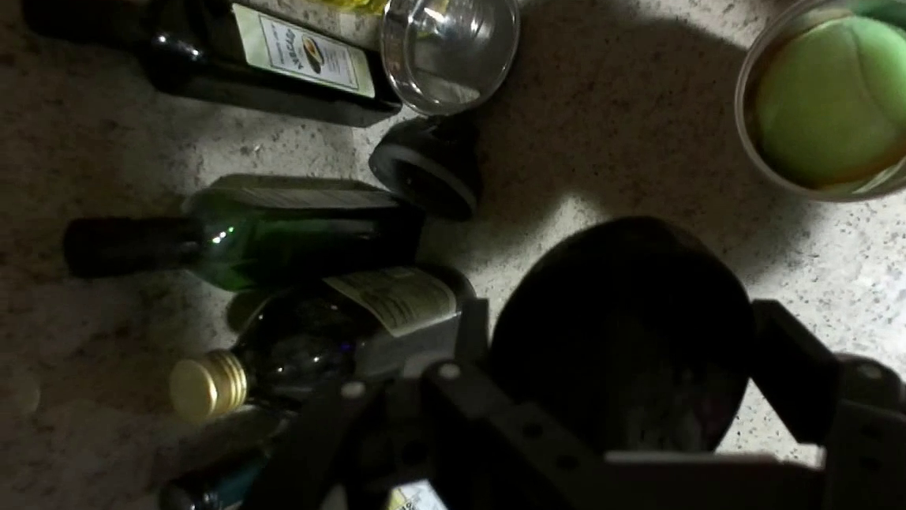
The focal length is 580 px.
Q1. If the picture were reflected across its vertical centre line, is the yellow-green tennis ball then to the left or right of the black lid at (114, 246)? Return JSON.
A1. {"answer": "left"}

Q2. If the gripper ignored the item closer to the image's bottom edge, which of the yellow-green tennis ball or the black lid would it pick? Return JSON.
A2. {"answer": "the yellow-green tennis ball"}

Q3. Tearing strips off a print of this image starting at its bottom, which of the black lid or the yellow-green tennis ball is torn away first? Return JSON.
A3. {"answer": "the black lid"}

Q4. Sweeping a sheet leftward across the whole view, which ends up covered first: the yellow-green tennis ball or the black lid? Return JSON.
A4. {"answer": "the yellow-green tennis ball"}

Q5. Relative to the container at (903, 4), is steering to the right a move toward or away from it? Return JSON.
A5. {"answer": "toward"}

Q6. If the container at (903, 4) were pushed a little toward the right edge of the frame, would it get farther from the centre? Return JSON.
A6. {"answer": "yes"}

